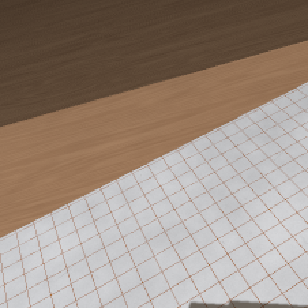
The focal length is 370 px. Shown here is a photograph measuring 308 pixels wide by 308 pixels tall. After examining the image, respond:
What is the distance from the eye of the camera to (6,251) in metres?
0.300

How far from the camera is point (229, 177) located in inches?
11.03

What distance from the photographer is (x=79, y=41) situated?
240.4 cm

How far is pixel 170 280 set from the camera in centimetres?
23.5

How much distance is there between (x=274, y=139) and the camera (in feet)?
0.964

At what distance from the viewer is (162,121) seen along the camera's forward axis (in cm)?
35.8

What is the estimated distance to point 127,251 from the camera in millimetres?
262

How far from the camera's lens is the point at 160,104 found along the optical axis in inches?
14.96
